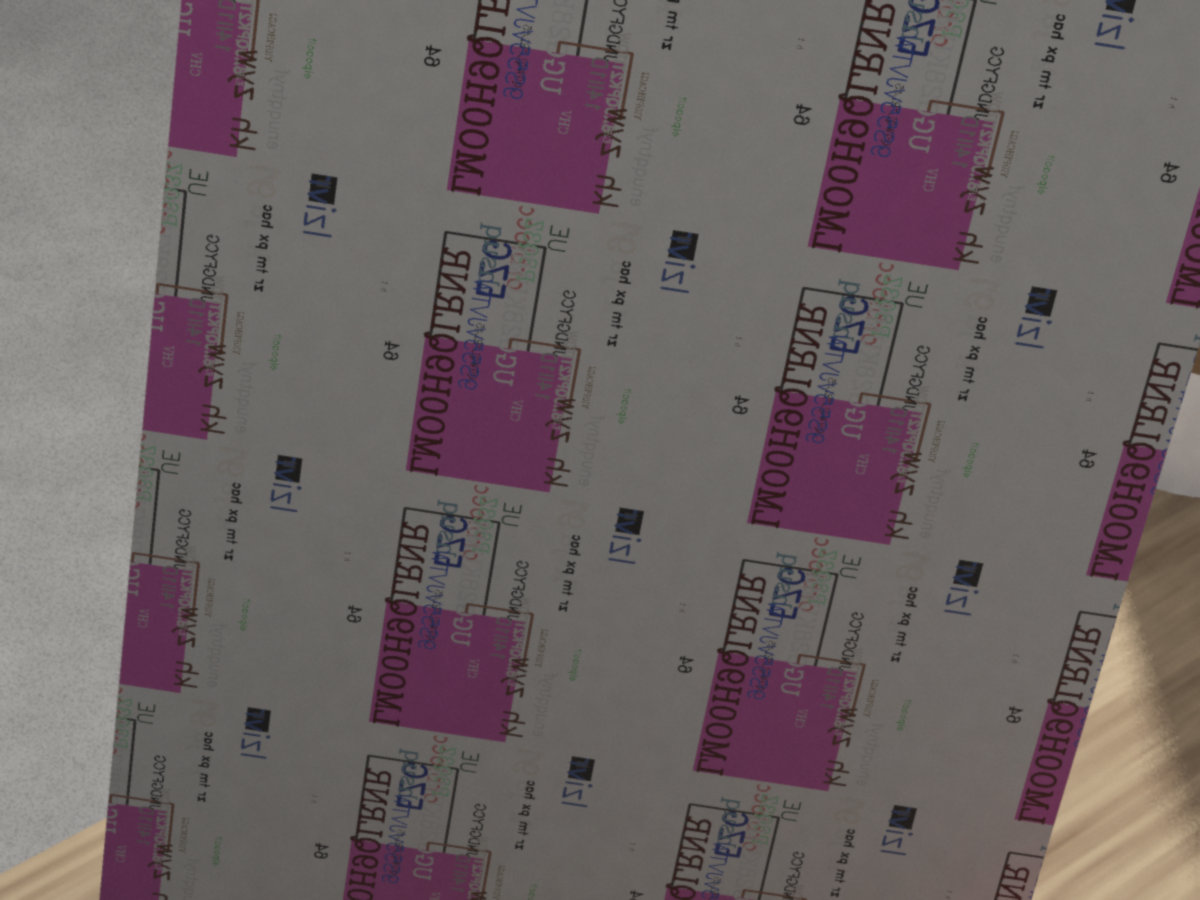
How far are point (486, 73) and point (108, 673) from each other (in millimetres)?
1390

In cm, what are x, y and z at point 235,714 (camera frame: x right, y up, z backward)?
(-7.3, -5.3, -79.0)

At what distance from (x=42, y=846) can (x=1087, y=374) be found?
1.293 m

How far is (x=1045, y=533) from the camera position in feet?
2.450

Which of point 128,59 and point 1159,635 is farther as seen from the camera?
point 128,59

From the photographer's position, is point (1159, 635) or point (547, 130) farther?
point (1159, 635)

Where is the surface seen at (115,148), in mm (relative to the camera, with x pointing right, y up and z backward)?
(-296, 184, -2411)

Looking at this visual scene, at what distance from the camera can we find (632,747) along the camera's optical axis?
0.788m

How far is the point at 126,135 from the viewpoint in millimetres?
2423

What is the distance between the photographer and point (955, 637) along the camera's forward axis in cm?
76.4

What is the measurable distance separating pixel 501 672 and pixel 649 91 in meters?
0.141

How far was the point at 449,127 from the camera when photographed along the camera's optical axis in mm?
698

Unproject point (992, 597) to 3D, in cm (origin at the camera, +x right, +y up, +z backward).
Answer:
(7.5, -2.8, -75.8)

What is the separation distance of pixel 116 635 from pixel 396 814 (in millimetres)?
1286

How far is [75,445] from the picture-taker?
2.187 metres

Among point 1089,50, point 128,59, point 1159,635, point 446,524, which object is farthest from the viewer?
point 128,59

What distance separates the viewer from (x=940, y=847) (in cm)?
80.0

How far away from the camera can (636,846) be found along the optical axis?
80.5 centimetres

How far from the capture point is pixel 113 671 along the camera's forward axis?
2.050 metres

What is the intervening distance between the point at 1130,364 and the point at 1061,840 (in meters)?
0.255

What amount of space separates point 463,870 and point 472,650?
2.39 inches

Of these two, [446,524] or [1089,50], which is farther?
[446,524]

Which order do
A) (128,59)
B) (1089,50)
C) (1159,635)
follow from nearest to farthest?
(1089,50) → (1159,635) → (128,59)
